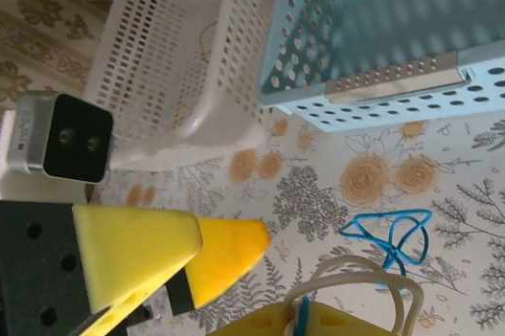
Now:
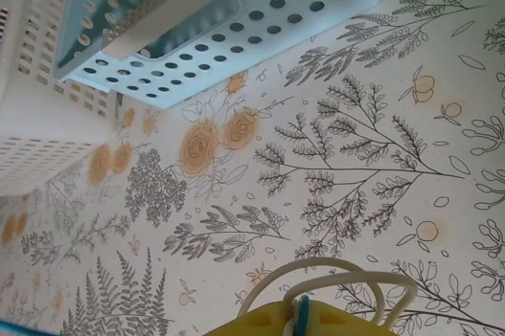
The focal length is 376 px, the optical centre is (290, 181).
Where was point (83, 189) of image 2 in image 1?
[223, 182]
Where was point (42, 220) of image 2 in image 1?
[173, 199]
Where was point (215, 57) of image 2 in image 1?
[408, 108]
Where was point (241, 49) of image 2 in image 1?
[438, 106]
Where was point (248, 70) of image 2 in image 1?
[429, 120]
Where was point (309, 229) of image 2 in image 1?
[490, 291]
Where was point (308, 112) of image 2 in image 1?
[497, 180]
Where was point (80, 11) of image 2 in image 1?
[279, 38]
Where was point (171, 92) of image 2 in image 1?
[345, 123]
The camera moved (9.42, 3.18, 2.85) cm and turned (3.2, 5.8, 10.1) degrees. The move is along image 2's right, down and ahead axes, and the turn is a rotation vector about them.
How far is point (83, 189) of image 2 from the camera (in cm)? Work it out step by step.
Same point in image 1: (223, 182)
Lens distortion: small
Without the rotation = (223, 182) rotated by (-3.2, -5.8, -10.1) degrees = (186, 219)
Shift in x = 186 - 83 = 103 px
Pixels from centre = 186 - 290 = -104 px
Depth = (focal length × move right - pixels from centre × move ahead) / shift = (376 × 9.42 - (-104) × 2.85) / 103 = (3541.92 - (-296.4)) / 103 = 3838.32 / 103 = 37.3 cm
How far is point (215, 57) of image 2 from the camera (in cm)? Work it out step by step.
Same point in image 1: (408, 108)
Lens distortion: small
Without the rotation = (408, 108) rotated by (-3.2, -5.8, -10.1) degrees = (354, 115)
Shift in x = 354 - 215 = 139 px
Pixels from centre = 354 - 290 = 64 px
Depth = (focal length × move right - pixels from centre × move ahead) / shift = (376 × 9.42 - 64 × 2.85) / 139 = (3541.92 - 182.4) / 139 = 3359.52 / 139 = 24.2 cm
